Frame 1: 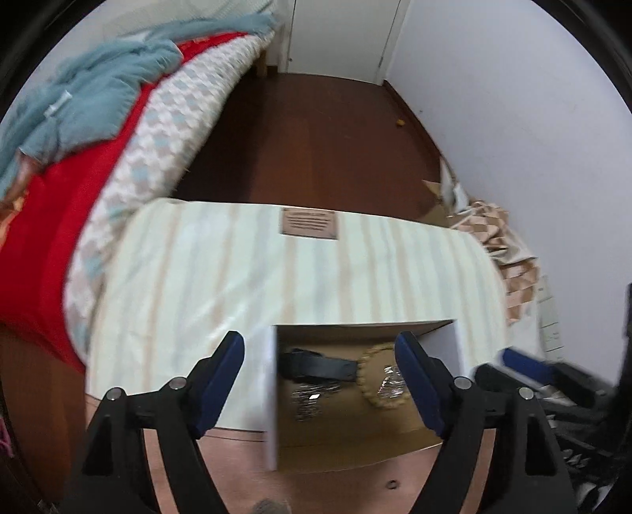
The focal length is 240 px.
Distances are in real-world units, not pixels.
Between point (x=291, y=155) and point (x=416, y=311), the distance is 39.1 in.
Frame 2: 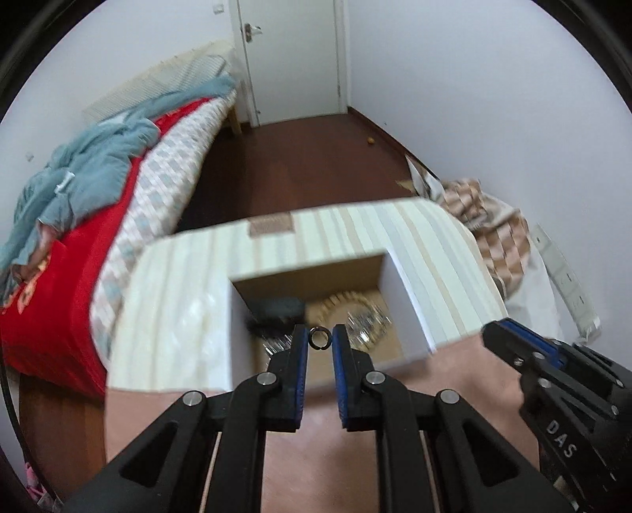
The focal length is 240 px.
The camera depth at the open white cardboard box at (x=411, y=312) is 8.6 in.
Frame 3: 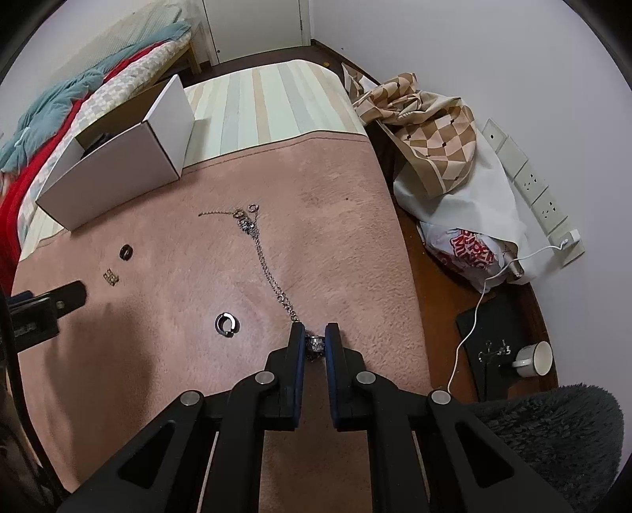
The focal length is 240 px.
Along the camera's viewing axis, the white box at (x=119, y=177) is 6.3 in out.
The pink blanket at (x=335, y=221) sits 6.4 in from the camera.
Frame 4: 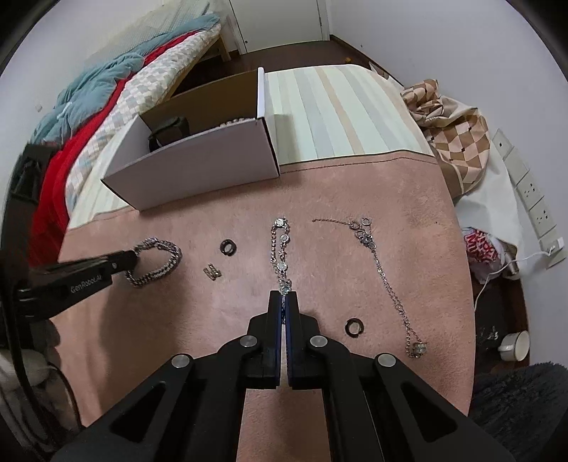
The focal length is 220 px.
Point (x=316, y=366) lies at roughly 2.7 in from the camera.
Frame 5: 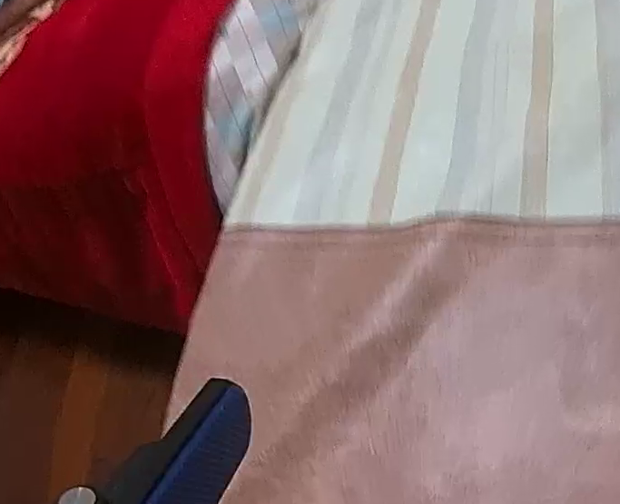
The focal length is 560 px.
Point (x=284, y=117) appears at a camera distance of 14.3 in.
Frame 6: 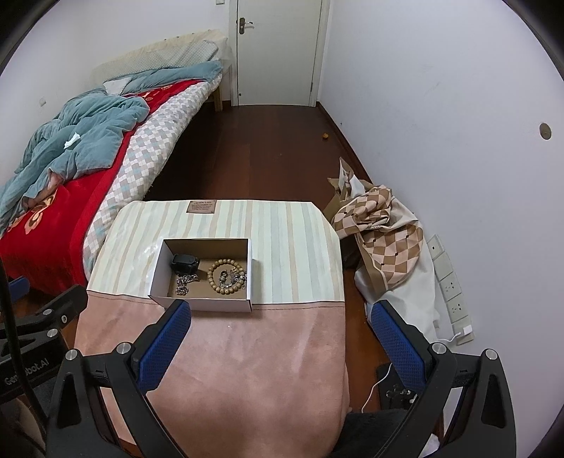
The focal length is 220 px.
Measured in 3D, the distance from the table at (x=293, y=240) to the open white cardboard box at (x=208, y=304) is 9.3 in.
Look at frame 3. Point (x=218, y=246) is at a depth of 6.2 in.
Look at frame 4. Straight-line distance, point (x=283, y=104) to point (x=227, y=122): 3.2 in.
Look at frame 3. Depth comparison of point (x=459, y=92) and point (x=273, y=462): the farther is point (x=459, y=92).
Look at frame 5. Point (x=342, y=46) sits 14.7 in from the camera.
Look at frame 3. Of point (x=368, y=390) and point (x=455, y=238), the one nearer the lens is point (x=368, y=390).
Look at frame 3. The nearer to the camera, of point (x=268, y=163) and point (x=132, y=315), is point (x=132, y=315).
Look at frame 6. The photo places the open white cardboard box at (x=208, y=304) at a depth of 13.6 in.
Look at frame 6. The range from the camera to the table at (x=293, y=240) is 19.3 in.
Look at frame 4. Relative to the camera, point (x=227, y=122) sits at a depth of 9.9 in.
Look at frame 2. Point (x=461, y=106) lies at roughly 28.9 in from the camera.
